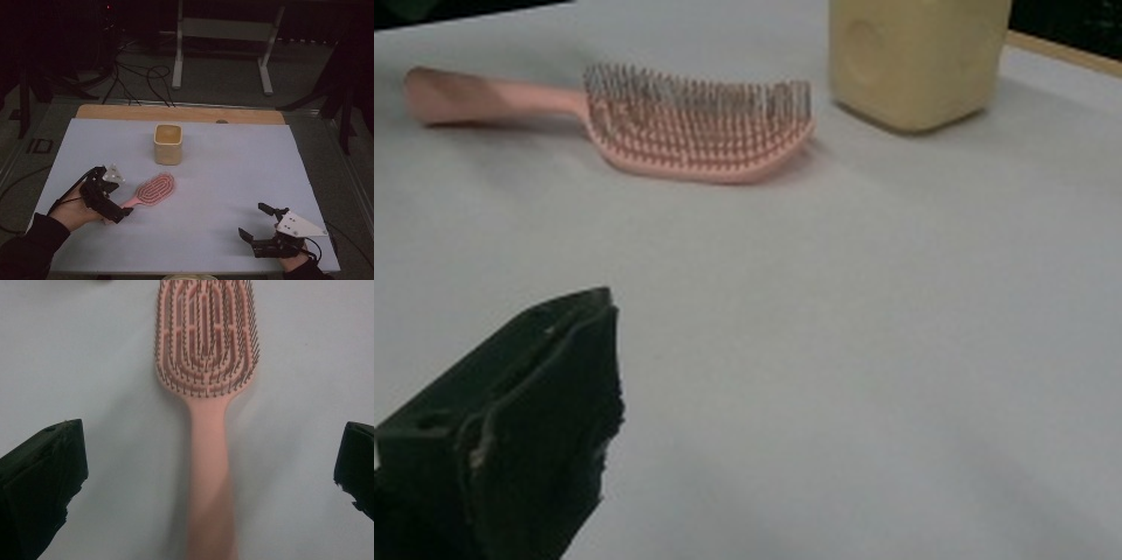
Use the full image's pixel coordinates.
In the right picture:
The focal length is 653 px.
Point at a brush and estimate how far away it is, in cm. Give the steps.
Pixel: (674, 115)
Edge pixels: (410, 97), (805, 137)
Span in the image = √((805 − 410)² + (137 − 97)²) = 397 px
Actual span ≈ 21.6 cm
Depth = focal length × actual span / span in the image = 653 × 21.6 / 397 = 35.5 cm
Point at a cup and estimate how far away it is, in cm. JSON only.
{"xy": [919, 20], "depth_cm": 32.1}
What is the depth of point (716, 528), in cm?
17.4
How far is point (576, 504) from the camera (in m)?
0.08
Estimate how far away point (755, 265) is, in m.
0.27
